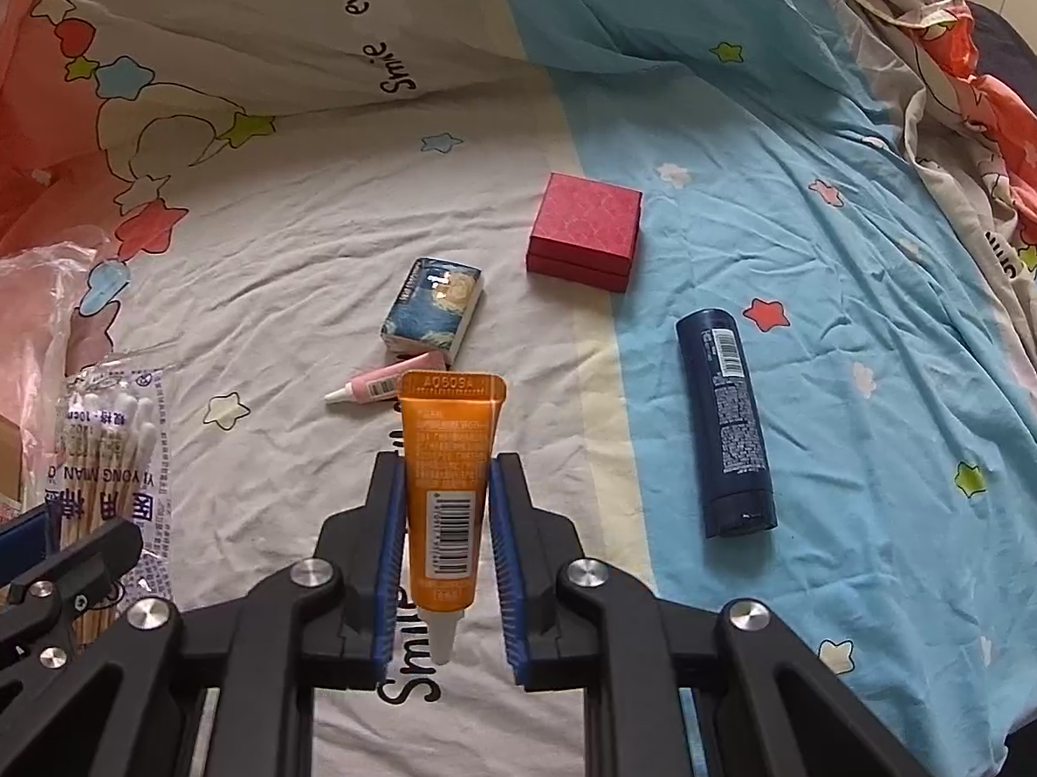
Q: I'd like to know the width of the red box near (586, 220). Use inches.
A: That'd be about 2.6 in.
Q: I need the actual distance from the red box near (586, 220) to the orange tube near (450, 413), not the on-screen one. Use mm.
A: 256 mm
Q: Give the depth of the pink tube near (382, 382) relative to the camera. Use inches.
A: 12.5 in, roughly.
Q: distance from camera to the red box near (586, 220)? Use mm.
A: Somewhere near 339 mm.
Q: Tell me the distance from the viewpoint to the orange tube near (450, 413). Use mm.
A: 119 mm or so.
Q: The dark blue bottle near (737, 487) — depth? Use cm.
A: 24.2 cm, roughly.
